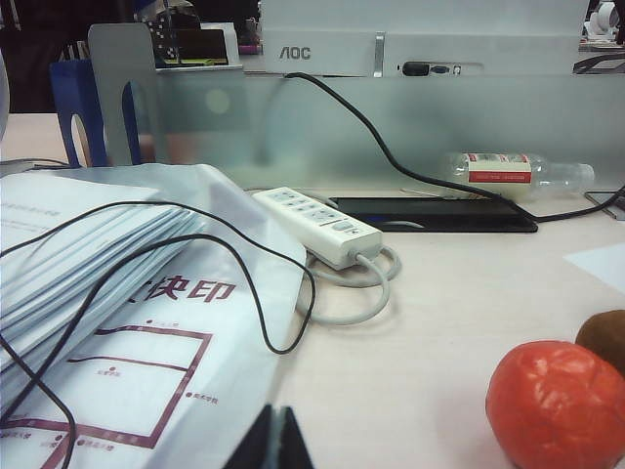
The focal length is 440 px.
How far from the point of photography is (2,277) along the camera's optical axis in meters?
0.313

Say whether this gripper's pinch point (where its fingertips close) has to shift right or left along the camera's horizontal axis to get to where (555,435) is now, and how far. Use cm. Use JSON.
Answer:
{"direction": "right", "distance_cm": 12.6}

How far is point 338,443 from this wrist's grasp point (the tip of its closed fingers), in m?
0.211

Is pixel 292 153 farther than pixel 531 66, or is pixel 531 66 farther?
pixel 531 66

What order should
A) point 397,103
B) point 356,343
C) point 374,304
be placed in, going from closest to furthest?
point 356,343, point 374,304, point 397,103

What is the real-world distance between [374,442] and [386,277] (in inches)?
7.55

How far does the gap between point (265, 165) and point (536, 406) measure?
20.94 inches

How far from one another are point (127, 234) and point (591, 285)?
1.428ft

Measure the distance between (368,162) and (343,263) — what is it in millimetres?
269

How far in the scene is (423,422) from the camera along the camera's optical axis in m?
0.296

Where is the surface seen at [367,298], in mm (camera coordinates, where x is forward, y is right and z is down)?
(425, 45, 60)

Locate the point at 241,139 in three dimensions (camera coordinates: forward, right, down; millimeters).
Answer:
(663, -118, -144)

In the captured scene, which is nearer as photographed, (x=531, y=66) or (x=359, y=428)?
(x=359, y=428)

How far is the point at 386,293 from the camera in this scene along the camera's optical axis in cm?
39.5

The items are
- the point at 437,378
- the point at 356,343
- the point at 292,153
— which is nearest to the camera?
the point at 437,378

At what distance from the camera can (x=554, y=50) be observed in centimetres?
70.4

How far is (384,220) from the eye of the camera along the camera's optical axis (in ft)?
1.875

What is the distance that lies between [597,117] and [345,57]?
412 millimetres

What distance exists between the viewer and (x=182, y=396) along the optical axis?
0.936ft

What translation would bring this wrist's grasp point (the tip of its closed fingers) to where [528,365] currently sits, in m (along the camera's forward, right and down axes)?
(0.148, 0.123, 0.033)

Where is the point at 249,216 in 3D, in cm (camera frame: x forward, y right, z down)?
(45.8, -7.4, -2.0)

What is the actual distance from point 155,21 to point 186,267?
55.0cm

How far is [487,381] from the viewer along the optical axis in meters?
0.328

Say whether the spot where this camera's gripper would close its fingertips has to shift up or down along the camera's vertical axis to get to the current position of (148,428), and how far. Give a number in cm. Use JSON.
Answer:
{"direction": "down", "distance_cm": 7.6}

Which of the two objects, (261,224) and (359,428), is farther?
(261,224)

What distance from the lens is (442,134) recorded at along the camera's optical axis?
25.33 inches

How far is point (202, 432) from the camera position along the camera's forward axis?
0.888 ft
